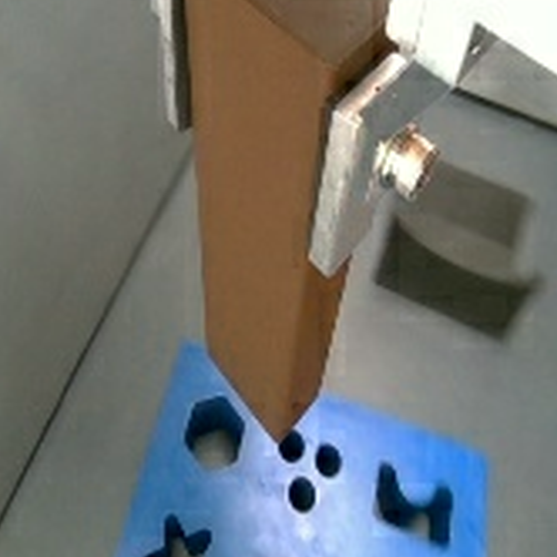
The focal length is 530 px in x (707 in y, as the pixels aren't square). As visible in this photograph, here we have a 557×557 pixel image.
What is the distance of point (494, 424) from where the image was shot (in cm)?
44.8

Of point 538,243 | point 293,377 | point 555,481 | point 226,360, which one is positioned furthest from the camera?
point 538,243

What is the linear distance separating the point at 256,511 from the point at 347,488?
0.207ft

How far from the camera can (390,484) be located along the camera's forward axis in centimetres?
38.2

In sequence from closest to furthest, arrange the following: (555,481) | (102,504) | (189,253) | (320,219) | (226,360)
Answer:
(320,219) → (226,360) → (102,504) → (555,481) → (189,253)

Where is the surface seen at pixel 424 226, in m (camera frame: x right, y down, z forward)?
(0.140, -0.038, 0.522)

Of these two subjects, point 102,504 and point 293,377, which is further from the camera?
point 102,504

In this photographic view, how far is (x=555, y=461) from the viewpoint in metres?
0.44

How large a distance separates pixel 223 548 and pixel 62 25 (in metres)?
0.35

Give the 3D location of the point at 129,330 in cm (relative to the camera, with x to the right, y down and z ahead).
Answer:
(-13.2, 3.4, 45.4)

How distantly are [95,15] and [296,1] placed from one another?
1.339 ft

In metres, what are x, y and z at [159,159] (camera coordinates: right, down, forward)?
(-0.117, -0.088, 0.507)

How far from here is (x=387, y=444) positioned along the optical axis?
0.38 meters

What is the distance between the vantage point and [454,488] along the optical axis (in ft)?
1.22

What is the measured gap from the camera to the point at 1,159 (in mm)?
390

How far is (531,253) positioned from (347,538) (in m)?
0.30

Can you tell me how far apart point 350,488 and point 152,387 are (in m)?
0.17

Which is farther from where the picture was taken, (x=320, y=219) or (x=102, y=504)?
(x=102, y=504)

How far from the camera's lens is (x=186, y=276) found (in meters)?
0.48

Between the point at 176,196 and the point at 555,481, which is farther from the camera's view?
the point at 176,196

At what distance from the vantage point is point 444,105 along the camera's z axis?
608 mm

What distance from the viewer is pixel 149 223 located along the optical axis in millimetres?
495

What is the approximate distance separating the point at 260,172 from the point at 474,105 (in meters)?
0.54
